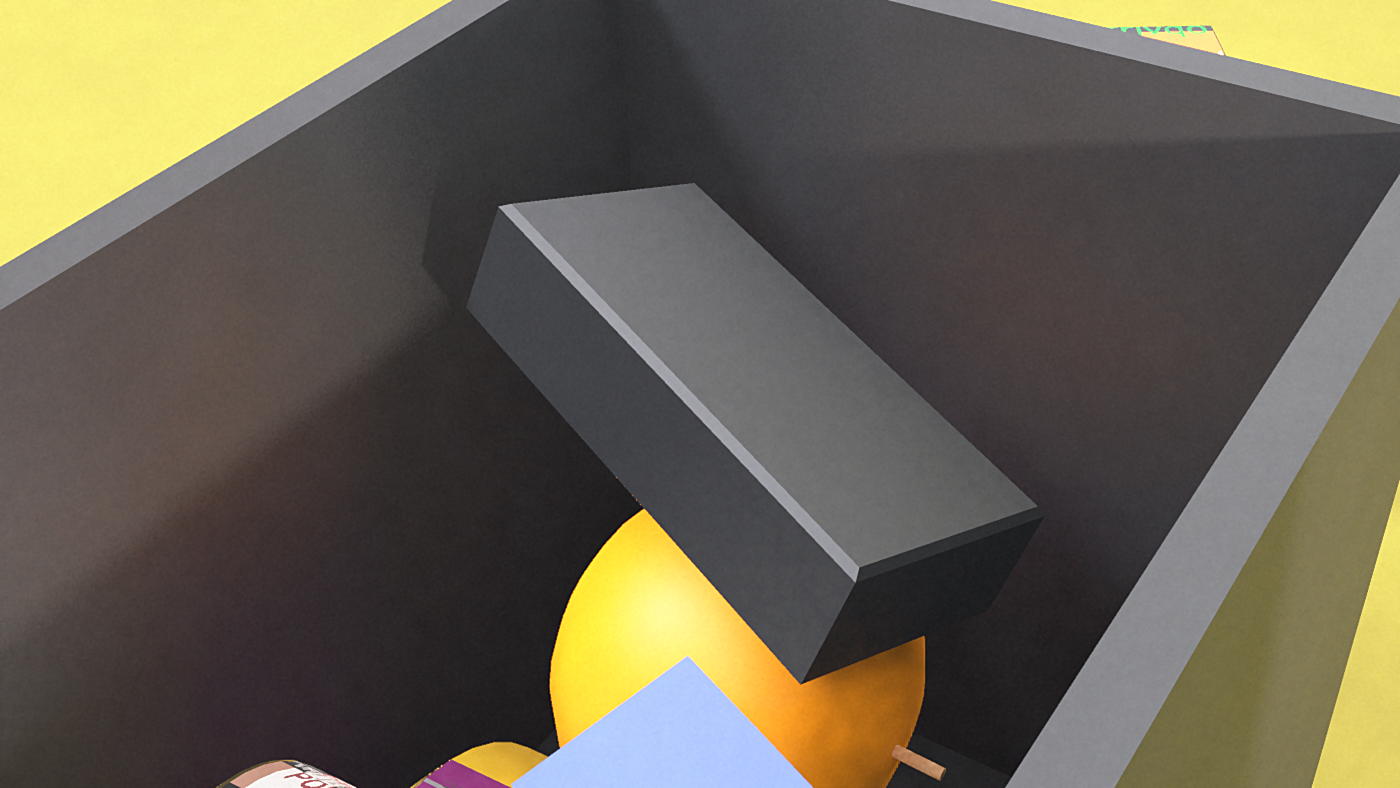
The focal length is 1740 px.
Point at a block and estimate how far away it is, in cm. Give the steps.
Position in the image: (750, 423)
Opposite edges: (504, 205), (950, 624)
Size in the image = √((950 − 504)² + (624 − 205)²) = 612 px
True size ≈ 11.3 cm
Distance from the camera = focal length × true size ÷ size in the image = 1740 × 11.3 ÷ 612 = 32.1 cm
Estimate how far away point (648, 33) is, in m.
0.403
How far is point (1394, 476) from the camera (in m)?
0.356
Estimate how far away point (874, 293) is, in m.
0.407
